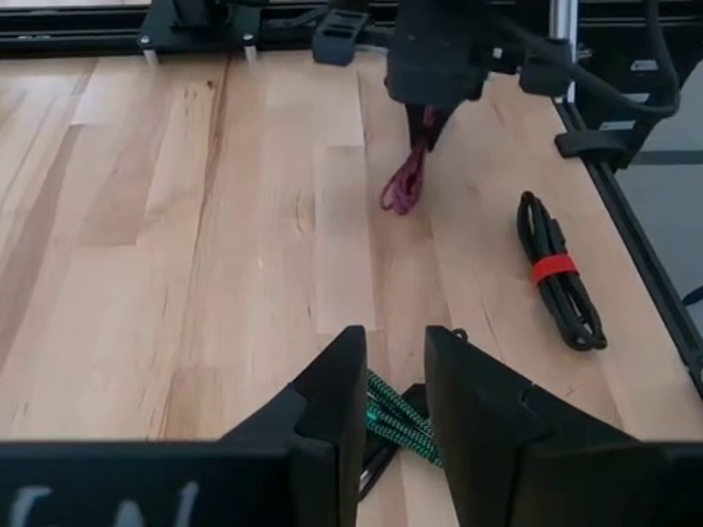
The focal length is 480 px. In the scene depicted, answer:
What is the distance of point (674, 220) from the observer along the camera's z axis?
1.45 metres

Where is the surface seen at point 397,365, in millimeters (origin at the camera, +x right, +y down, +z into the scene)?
(30, 66, 308)

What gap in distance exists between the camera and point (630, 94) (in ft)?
1.91

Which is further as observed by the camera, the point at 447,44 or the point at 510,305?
the point at 510,305

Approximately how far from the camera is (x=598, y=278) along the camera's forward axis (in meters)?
0.35

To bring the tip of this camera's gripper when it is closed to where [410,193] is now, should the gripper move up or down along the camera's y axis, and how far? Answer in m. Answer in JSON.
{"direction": "up", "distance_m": 0.076}

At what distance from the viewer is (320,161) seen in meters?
0.42

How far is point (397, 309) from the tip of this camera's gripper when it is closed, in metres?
0.23

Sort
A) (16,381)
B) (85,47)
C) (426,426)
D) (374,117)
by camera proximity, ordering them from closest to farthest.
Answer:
(426,426)
(16,381)
(374,117)
(85,47)

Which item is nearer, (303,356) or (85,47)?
(303,356)

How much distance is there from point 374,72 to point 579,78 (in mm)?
243

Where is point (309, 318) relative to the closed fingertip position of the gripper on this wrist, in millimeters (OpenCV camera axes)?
(-40, 18, 220)

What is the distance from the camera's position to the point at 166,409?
0.29 m

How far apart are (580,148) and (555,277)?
0.16m

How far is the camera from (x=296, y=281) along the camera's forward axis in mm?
346

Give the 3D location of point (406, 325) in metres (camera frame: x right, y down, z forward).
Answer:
(0.038, 0.043, 0.326)

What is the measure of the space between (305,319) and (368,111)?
0.774 feet

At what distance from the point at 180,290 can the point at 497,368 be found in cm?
29.9

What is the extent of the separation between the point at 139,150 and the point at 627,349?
42.6 cm

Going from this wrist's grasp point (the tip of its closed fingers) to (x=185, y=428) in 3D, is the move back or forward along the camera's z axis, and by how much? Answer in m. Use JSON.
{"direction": "forward", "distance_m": 0.175}

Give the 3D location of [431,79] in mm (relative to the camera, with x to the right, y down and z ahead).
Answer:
(48, -110, 285)

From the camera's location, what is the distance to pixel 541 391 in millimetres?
73

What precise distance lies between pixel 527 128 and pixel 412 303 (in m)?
0.23

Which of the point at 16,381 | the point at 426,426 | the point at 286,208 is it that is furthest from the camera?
the point at 286,208

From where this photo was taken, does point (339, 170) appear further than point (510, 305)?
Yes

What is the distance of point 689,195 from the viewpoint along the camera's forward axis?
4.969ft

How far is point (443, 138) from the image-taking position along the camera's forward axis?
44.3 centimetres
